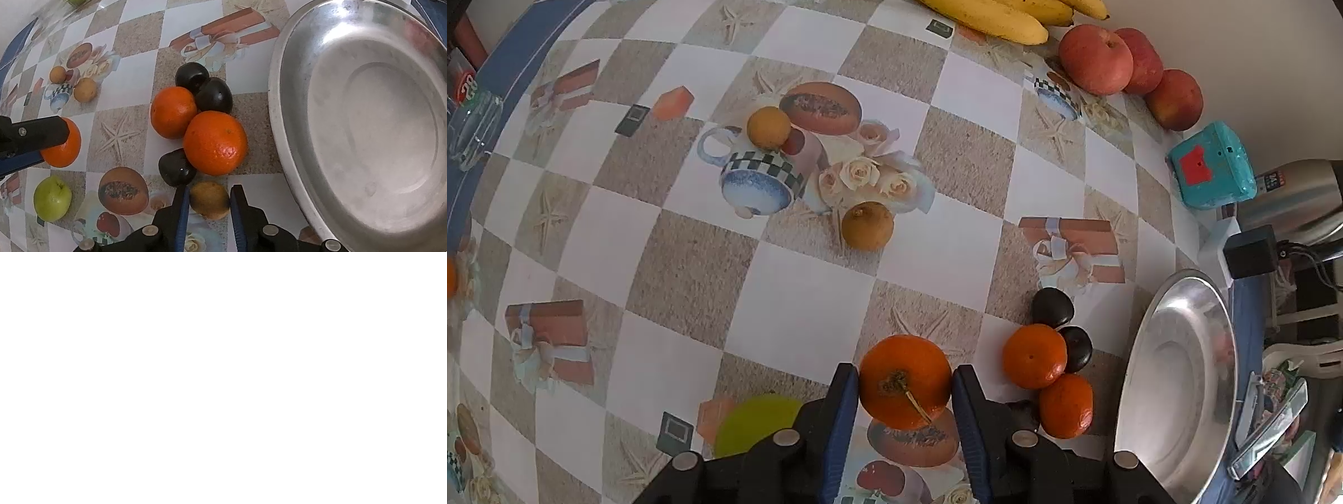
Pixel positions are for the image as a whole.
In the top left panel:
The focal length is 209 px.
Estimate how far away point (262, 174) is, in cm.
13.8
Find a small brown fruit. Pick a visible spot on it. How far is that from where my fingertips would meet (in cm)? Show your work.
Where the fingertips would meet: pixel (209, 194), depth ≈ 12.9 cm
Small brown fruit: pixel (209, 199), depth ≈ 12.4 cm
Ahead = object depth - fingertip depth = 12.4 - 12.9 = -0.5 cm
Right of the fingertips ≈ 0.0 cm
Down from the fingertips ≈ 0.1 cm
Total distance = sqrt(ahead^2 + right^2 + down^2) = sqrt((-0.5)^2 + 0.0^2 + 0.1^2) = 0.5 cm
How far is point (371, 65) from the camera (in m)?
0.136
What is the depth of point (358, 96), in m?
0.133
